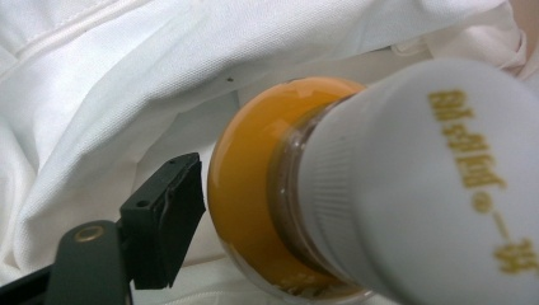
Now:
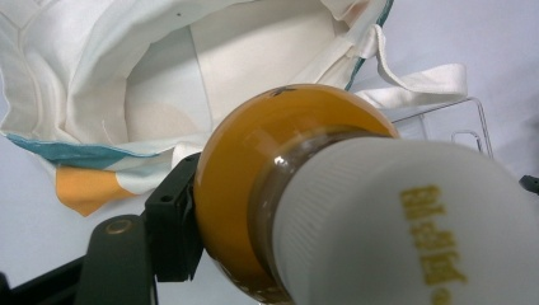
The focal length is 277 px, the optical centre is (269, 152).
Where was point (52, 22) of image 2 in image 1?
[36, 80]
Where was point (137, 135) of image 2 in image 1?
hidden
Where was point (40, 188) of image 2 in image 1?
out of view
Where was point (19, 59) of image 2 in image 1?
out of view
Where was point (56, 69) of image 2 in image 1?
[27, 152]
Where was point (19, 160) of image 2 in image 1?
out of view
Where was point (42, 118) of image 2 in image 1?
out of view
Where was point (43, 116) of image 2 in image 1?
out of view
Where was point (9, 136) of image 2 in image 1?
out of view
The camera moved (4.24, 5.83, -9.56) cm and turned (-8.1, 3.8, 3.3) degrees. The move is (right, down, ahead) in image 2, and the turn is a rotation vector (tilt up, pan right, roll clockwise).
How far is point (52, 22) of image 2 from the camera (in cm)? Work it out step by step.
In image 1: (36, 80)
Lens distortion: small
Without the rotation = (36, 80) rotated by (8.1, -3.8, -3.3) degrees = (-15, 46)
Disparity in x = -15 - 52 = -67 px
Pixels from centre = -15 - 269 = -284 px
Depth = (focal length * move right - pixels from centre * move ahead) / disparity = (277 * 4.24 - (-284) * (-9.56)) / (-67) = (1174.48 - 2715.04) / (-67) = -1540.56 / (-67) = 23.0 cm
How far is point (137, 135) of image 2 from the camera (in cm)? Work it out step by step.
In image 1: hidden, so can't triangulate
Depth ≈ 27.8 cm
